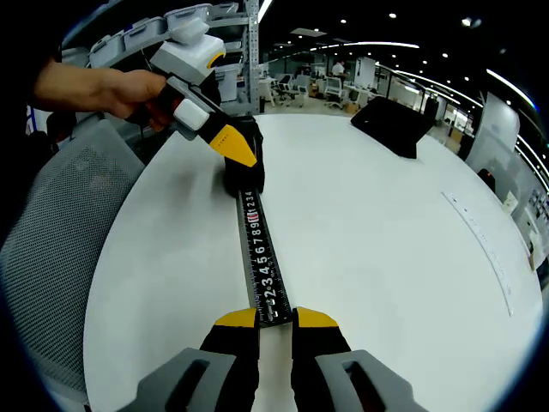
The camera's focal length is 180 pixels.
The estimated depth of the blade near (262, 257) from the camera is 5.5 inches.
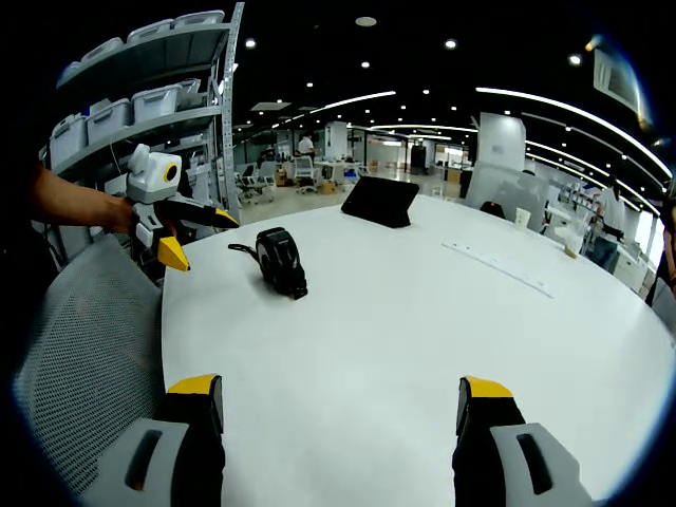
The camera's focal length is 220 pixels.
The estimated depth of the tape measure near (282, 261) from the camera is 11.9 inches.
